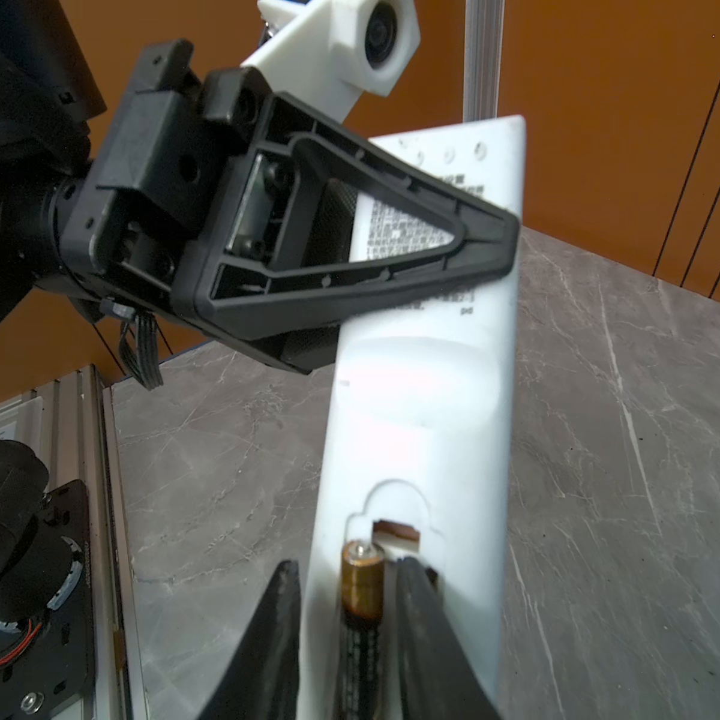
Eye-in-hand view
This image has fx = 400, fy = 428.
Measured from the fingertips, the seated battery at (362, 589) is 0.006 meters away.
